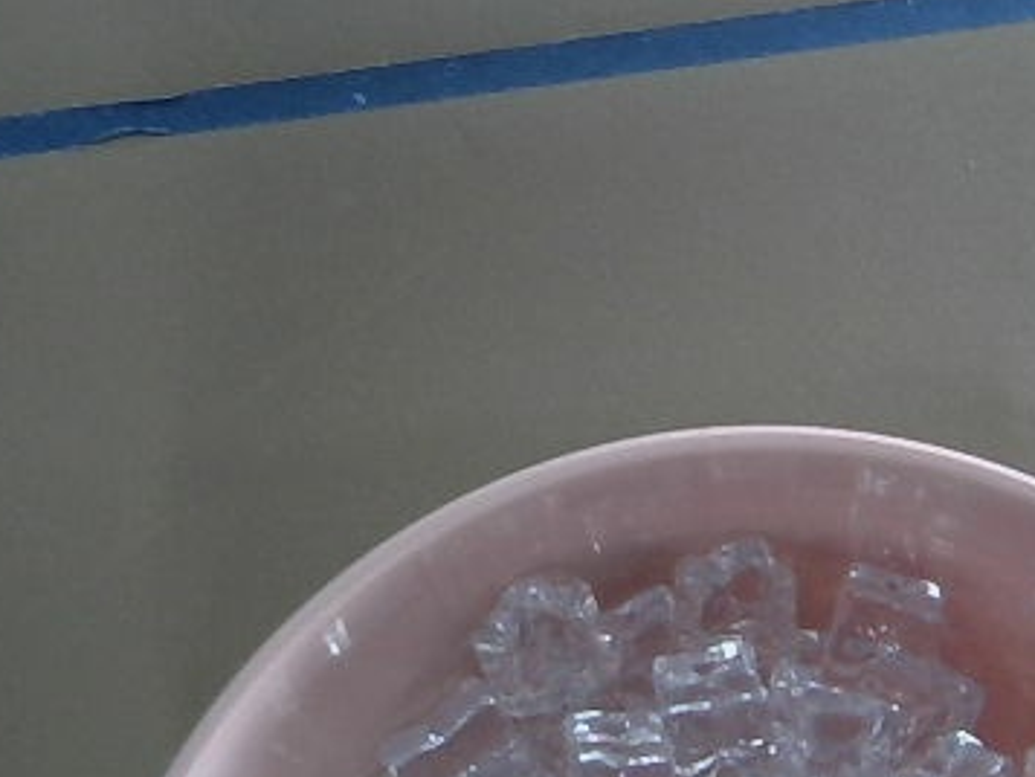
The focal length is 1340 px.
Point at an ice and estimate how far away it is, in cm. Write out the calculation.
Pixel: (543, 650)
Endpoints: (483, 667), (597, 624)
Apparent size = sqrt((597 - 483)^2 + (667 - 624)^2) = 122 px
Real size ≈ 2.3 cm
Depth = focal length * real size / apparent size = 1340 * 2.3 / 122 = 25.3 cm
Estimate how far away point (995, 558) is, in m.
0.218
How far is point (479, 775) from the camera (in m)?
0.249
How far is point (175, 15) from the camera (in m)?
0.322
